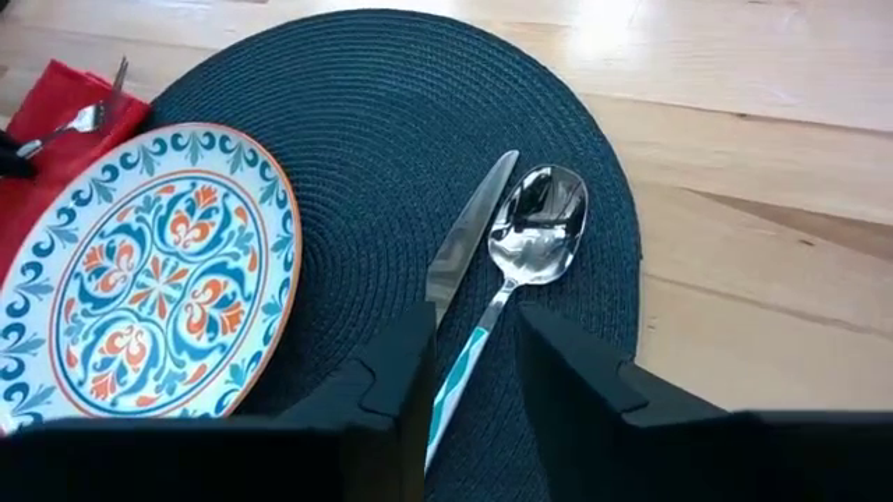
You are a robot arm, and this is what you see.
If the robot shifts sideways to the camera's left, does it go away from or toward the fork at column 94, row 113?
Toward
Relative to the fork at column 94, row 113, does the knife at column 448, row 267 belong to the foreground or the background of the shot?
The foreground
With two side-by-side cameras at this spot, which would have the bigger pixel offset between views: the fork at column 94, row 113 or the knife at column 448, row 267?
The knife
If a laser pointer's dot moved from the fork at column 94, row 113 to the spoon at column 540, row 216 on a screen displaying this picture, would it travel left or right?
Right
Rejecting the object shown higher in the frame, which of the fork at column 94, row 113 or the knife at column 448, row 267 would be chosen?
The knife
